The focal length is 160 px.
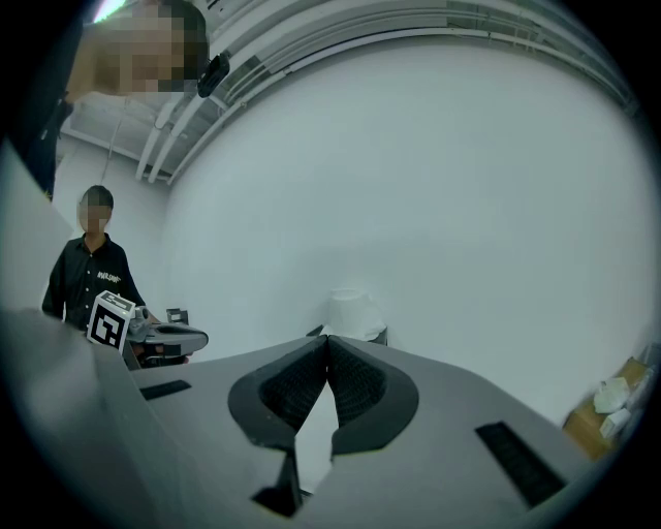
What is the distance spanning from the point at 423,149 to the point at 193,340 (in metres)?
0.651

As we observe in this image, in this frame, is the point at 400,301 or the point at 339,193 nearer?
the point at 400,301

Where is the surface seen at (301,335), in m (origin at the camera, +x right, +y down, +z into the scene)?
(-0.084, 0.208, 0.415)

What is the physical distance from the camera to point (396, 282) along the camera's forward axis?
1.082ft

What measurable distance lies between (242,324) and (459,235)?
2.379ft

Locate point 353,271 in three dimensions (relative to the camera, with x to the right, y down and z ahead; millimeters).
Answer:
(55, 22, 373)

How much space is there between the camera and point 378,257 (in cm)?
35.2

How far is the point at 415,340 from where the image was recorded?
29.7 cm

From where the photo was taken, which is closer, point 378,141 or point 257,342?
point 378,141

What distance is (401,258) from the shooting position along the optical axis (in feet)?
1.083

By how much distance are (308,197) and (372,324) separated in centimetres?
39.1

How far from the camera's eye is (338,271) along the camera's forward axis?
1.276 feet

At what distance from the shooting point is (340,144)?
16.77 inches

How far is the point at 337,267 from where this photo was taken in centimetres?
39.1

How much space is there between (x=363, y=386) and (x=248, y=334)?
57.3 centimetres

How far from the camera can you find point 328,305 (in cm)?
39.0

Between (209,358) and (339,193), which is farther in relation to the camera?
(209,358)

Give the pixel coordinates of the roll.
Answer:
(350, 311)
